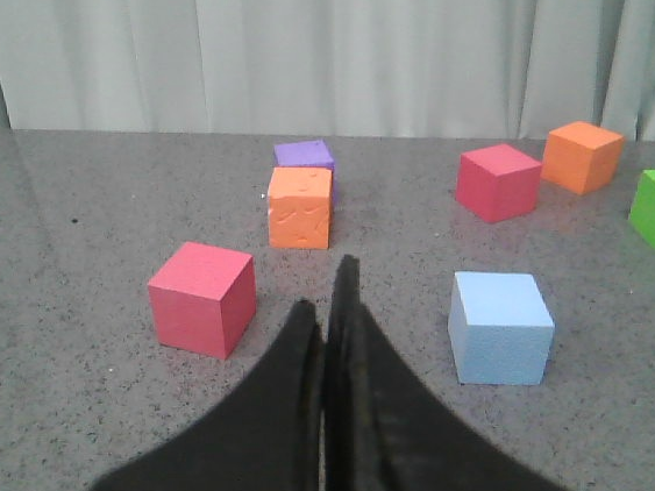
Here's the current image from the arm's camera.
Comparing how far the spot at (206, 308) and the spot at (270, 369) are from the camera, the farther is the spot at (206, 308).
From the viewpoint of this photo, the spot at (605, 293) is 51 cm away.
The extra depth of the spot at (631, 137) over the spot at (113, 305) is 29 cm.
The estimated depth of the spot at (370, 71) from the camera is 76 cm.
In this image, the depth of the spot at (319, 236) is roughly 56 cm.
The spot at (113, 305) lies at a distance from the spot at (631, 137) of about 70 cm.
